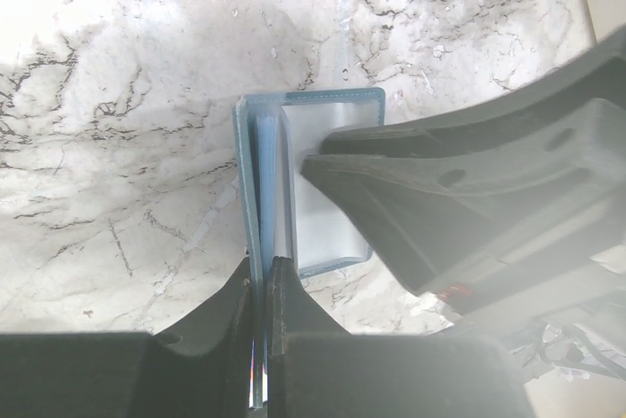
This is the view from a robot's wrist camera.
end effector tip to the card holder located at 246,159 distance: 2.0 in.
